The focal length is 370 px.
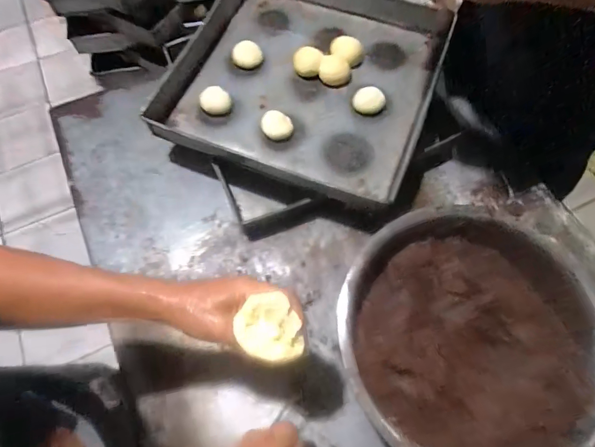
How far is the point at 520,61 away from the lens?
0.69m

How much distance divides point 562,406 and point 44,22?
2.42 m

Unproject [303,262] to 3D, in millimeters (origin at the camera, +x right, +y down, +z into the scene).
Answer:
(11, 70, 654)

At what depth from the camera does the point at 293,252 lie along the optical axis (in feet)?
2.17

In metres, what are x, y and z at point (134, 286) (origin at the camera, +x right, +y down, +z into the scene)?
(-0.167, 0.064, 0.377)

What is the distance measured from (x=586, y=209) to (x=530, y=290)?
4.539ft

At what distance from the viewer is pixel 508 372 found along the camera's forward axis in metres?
0.49

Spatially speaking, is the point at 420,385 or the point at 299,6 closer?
the point at 420,385

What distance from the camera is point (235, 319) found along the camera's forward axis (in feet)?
1.19

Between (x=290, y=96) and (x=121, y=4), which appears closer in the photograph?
(x=290, y=96)

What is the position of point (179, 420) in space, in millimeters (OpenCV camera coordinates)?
(-177, 298, 555)

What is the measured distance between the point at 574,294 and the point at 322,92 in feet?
1.78

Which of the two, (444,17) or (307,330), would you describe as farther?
(444,17)

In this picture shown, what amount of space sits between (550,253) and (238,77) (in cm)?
64.1

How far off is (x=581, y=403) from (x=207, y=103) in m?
0.73

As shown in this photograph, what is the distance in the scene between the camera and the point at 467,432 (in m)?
0.45

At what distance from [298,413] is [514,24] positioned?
76.5 centimetres

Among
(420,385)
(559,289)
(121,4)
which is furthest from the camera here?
(121,4)

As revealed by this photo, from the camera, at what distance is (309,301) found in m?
0.63

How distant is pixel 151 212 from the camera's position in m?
0.70

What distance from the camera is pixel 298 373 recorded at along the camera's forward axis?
585 millimetres

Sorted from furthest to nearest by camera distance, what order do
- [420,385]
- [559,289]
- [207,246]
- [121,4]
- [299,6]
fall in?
1. [121,4]
2. [299,6]
3. [207,246]
4. [559,289]
5. [420,385]

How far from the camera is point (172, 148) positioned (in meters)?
0.73
